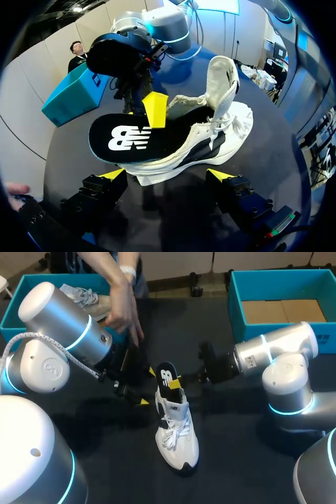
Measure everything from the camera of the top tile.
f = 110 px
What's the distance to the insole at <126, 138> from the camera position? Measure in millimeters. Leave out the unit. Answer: 105
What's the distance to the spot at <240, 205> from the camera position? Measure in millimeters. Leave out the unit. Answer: 44
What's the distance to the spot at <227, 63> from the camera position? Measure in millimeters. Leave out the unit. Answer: 92
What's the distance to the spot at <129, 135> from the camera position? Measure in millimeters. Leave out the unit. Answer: 108
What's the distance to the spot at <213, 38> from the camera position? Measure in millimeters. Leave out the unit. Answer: 1450
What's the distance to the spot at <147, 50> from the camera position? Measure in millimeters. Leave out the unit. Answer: 138
